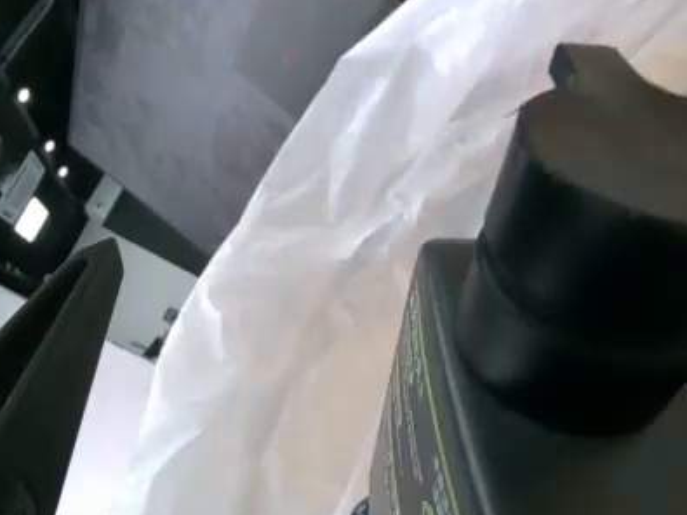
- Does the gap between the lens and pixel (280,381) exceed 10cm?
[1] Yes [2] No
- [1]
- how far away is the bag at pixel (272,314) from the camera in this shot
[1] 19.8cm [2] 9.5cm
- [1]
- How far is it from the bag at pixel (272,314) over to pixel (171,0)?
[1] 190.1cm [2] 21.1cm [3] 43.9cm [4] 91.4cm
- [3]
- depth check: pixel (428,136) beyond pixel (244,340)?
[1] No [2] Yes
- [2]
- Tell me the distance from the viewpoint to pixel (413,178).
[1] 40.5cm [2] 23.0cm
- [2]
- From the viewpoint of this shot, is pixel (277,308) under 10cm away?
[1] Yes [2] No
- [2]
